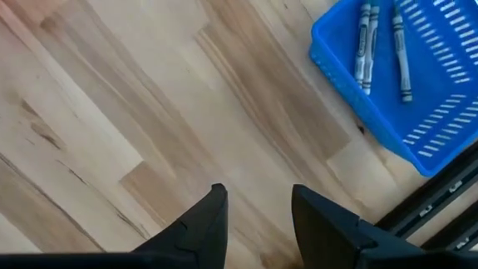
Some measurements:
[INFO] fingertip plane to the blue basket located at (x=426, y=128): 15 cm
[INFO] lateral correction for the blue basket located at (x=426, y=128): right
